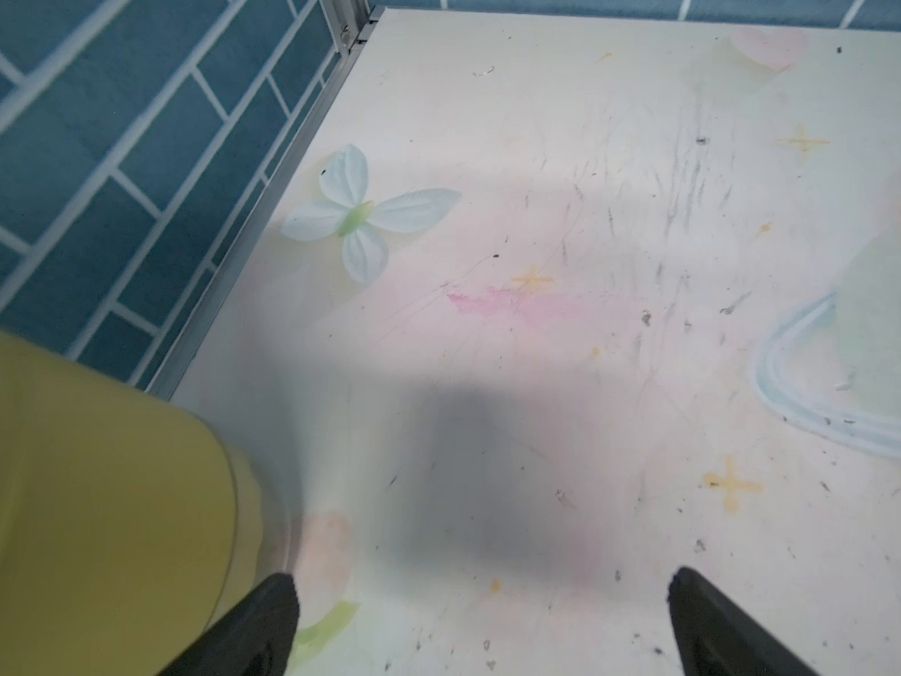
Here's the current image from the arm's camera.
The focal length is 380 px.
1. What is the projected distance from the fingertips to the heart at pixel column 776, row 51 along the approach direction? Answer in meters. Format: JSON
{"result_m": 0.287}
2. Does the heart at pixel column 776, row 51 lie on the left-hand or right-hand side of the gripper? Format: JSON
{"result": "right"}
